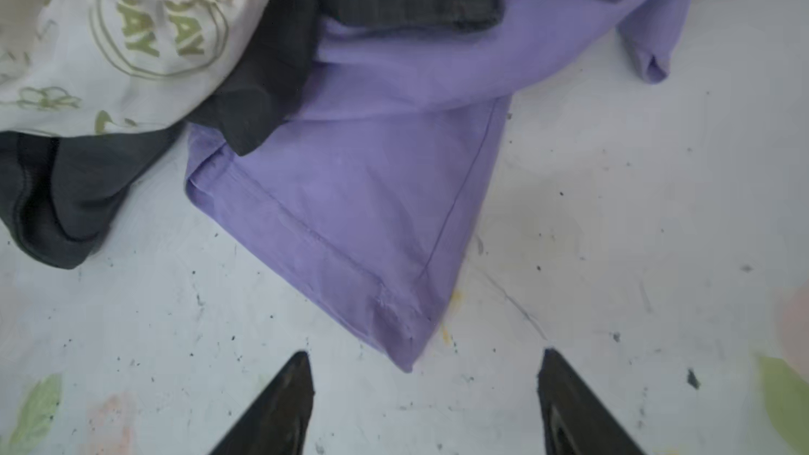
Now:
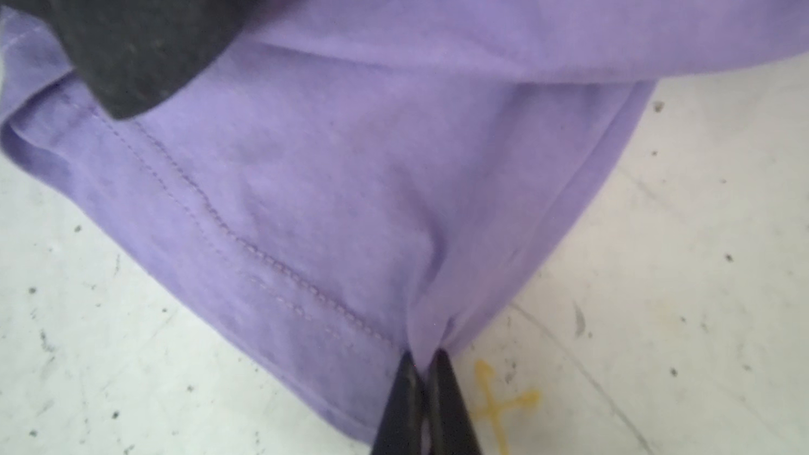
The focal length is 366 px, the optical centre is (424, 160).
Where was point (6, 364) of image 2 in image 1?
[179, 316]
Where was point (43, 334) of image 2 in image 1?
[198, 296]
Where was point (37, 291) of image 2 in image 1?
[196, 272]
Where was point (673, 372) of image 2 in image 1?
[538, 268]
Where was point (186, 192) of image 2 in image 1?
[268, 203]
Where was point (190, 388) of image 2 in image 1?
[271, 317]
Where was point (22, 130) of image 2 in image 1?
[195, 182]
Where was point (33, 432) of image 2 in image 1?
[191, 354]
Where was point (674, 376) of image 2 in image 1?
[539, 271]
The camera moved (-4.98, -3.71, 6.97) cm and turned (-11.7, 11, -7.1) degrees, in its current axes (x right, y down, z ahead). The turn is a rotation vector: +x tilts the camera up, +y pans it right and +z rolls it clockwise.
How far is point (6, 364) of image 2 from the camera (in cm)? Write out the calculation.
Match in image 1: (179, 316)
Lens distortion: small, but non-square pixels can throw off triangulation
Depth ≈ 11.1 cm
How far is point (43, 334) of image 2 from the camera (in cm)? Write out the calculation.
Match in image 1: (198, 296)
Lens distortion: small, but non-square pixels can throw off triangulation
Depth ≈ 11.0 cm
